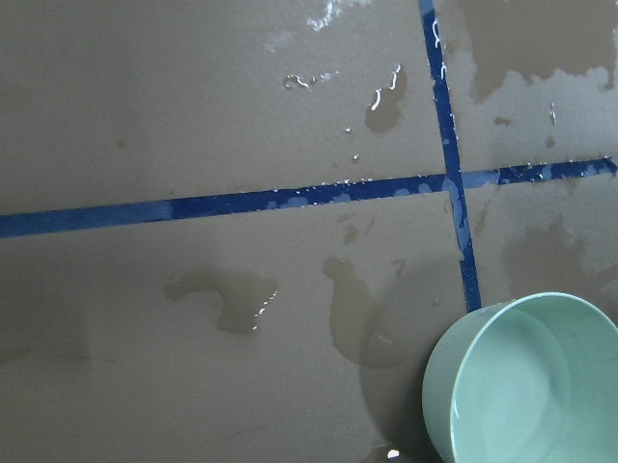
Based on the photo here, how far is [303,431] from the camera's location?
0.23m

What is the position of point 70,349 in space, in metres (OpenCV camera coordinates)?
(-0.106, 0.052, 0.200)

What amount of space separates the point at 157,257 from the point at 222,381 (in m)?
0.07

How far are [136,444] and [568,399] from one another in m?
0.24

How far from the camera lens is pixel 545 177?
0.28m

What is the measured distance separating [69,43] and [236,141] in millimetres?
87

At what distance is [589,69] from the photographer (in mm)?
300

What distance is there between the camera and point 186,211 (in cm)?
21.9

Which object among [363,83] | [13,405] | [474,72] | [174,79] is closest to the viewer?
[13,405]

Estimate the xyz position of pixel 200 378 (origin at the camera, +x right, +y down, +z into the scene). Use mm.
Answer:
(-52, 69, 215)

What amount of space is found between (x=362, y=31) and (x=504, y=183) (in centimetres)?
12.4

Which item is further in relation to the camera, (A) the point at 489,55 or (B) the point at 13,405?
(A) the point at 489,55

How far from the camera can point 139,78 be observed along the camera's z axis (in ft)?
0.71

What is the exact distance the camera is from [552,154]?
0.937 ft

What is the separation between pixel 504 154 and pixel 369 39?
0.353 feet

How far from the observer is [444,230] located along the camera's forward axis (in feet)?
0.85

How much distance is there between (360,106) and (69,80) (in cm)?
14.6

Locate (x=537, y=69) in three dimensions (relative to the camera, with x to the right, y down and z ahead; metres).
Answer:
(0.146, -0.105, 0.286)

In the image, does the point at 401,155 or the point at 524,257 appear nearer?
the point at 401,155

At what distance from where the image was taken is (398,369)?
246 mm

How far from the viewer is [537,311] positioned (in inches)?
9.70

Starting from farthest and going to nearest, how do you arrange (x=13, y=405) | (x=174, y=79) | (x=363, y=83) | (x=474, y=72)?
(x=474, y=72) → (x=363, y=83) → (x=174, y=79) → (x=13, y=405)

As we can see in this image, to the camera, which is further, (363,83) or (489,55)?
(489,55)
